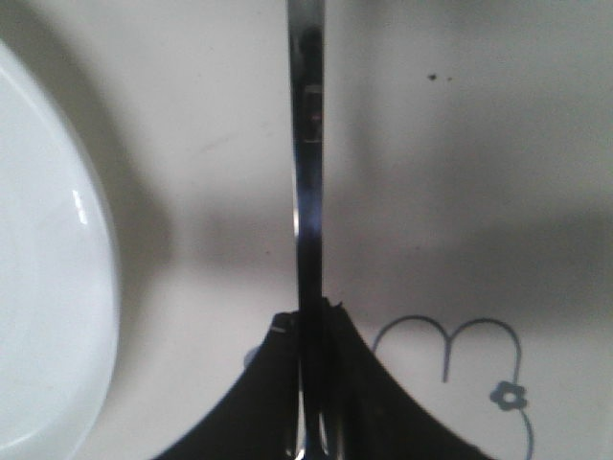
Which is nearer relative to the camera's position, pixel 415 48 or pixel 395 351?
pixel 415 48

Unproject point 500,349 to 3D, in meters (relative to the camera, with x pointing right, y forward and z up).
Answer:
(0.064, 0.154, -0.042)

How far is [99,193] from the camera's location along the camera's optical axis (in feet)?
0.441

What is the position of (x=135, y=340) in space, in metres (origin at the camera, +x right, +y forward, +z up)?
(-0.057, 0.161, -0.041)

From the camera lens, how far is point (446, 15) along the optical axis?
133mm

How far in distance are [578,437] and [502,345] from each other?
0.044m

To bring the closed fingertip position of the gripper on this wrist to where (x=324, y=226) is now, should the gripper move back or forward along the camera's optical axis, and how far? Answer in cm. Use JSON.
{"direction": "forward", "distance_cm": 3.2}

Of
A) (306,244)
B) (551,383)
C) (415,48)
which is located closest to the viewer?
(306,244)

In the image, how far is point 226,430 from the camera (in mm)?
68

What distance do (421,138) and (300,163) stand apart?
0.057 meters

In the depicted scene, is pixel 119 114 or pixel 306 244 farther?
pixel 119 114

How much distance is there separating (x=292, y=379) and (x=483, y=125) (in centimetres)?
9.5

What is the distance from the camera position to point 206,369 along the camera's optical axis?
16.3 centimetres

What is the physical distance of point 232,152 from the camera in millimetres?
145

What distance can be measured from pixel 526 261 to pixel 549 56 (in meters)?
0.060

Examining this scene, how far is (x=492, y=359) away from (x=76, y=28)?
164 millimetres

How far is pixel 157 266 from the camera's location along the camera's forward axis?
0.506ft

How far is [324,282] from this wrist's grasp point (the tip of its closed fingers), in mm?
38

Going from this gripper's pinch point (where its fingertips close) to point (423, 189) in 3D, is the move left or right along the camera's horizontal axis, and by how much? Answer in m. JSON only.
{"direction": "right", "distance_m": 0.034}

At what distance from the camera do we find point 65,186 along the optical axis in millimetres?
144

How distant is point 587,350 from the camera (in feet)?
0.501

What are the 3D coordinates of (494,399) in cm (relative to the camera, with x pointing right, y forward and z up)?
(6.4, 15.8, -6.0)

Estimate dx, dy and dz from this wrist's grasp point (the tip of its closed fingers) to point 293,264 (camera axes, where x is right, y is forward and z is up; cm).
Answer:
(-0.6, 3.5, 1.7)

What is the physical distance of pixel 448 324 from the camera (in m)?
0.153

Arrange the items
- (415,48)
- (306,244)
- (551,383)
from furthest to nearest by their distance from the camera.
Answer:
(551,383), (415,48), (306,244)

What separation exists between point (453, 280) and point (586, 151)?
54mm

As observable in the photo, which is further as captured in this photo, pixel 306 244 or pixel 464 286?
pixel 464 286
